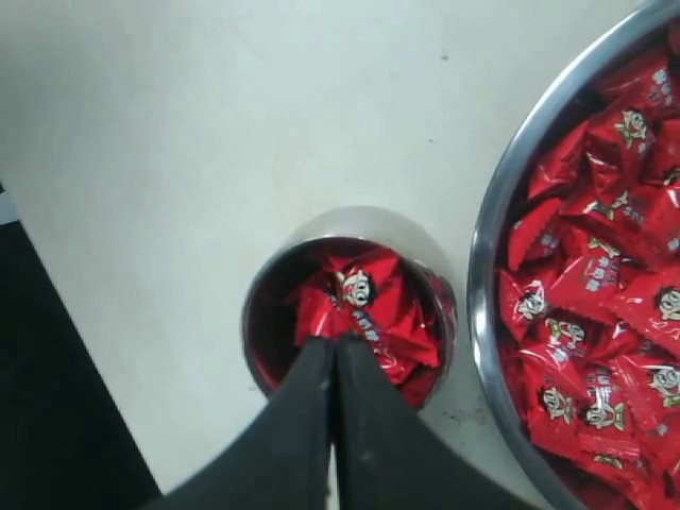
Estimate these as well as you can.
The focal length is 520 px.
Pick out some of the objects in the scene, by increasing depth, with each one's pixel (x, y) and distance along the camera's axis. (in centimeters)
- red wrapped candy: [674, 30]; 18.0 cm
- large metal bowl: [564, 103]; 18.1 cm
- red wrapped candy: [619, 137]; 18.2 cm
- metal cup: [268, 325]; 18.2 cm
- red wrapped candy: [661, 231]; 18.8 cm
- red wrapped candy: [534, 236]; 18.9 cm
- red wrapped candy: [646, 75]; 19.0 cm
- red wrapped candy: [559, 169]; 19.5 cm
- red wrapped candy: [649, 304]; 19.8 cm
- red wrapped candy: [663, 166]; 19.8 cm
- red wrapped candy: [650, 387]; 20.0 cm
- red wrapped candy: [553, 420]; 20.1 cm
- red wrapped candy: [589, 278]; 20.4 cm
- red wrapped candy: [608, 429]; 20.5 cm
- red wrapped candy: [617, 339]; 20.6 cm
- red wrapped candy: [523, 301]; 20.8 cm
- red wrapped candy: [568, 335]; 20.9 cm

